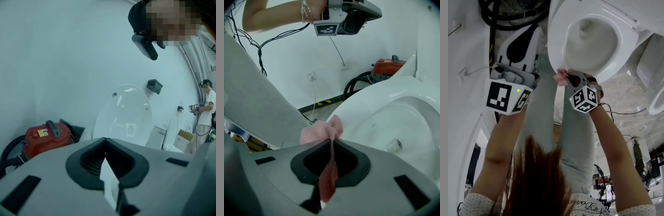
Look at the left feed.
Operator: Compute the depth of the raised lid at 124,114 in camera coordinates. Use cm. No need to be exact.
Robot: 36 cm
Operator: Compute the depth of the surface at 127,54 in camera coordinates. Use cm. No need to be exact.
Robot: 61 cm
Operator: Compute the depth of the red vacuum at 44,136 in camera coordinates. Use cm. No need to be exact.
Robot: 26 cm
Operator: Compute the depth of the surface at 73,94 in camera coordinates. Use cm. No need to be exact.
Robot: 57 cm
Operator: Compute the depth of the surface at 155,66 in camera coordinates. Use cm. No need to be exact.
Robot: 74 cm
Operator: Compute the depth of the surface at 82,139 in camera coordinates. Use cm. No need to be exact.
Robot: 32 cm
